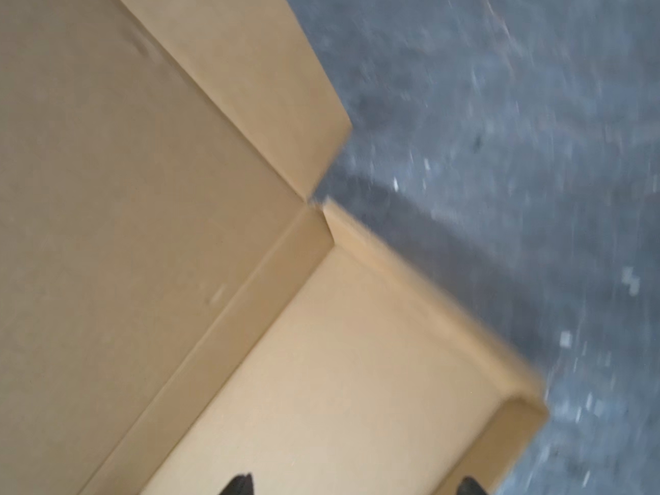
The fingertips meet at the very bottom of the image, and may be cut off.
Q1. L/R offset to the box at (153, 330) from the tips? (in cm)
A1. 10.4 cm left, roughly.

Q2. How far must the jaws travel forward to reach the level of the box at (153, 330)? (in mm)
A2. 96 mm or so.

